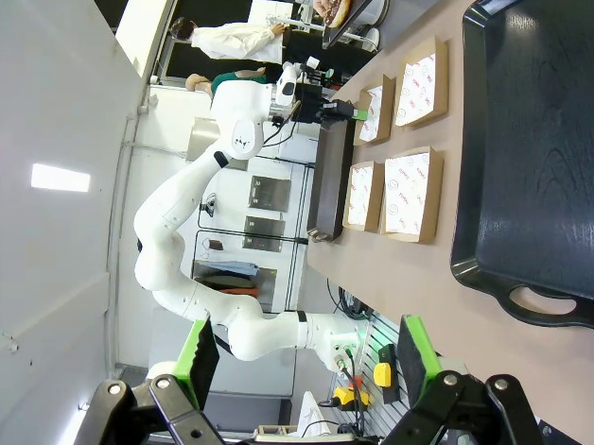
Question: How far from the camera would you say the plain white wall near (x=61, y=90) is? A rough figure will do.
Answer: About 7 feet.

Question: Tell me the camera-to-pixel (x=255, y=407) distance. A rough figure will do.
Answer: Somewhere near 14 feet.

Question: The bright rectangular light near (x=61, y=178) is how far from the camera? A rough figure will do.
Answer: Maybe 8 feet.

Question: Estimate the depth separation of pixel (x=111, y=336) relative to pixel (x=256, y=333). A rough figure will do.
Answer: Pixel (x=111, y=336) sits 9 feet further back.

